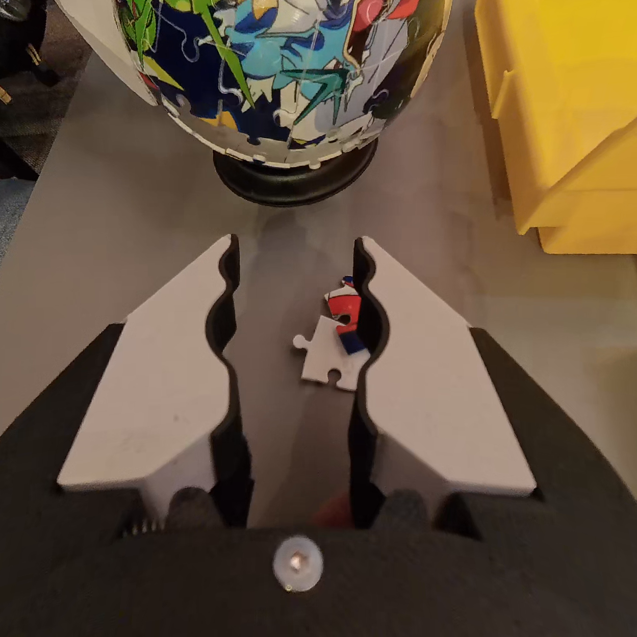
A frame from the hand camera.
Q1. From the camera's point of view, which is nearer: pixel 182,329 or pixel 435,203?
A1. Pixel 182,329

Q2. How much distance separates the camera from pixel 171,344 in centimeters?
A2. About 8.6 centimetres

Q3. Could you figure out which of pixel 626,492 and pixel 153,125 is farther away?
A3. Pixel 153,125

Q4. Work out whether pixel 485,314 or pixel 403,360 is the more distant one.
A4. Pixel 485,314

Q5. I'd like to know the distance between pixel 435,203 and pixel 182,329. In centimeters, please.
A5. About 14.9 centimetres

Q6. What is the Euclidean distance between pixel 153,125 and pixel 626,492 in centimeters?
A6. About 26.8 centimetres

